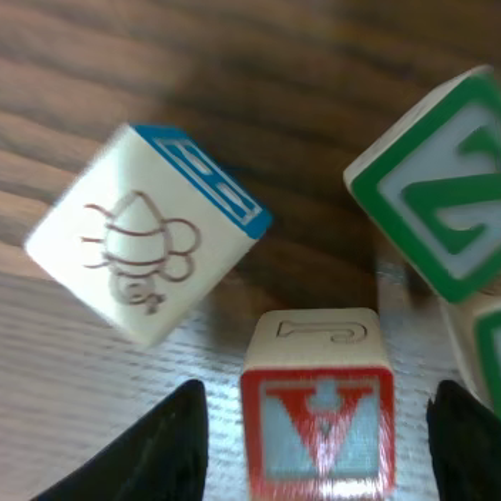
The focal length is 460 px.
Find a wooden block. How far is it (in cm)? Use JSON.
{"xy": [316, 375], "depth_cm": 8.6}
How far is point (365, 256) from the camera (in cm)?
11.2
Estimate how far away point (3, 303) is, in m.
0.116
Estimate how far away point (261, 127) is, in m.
0.106
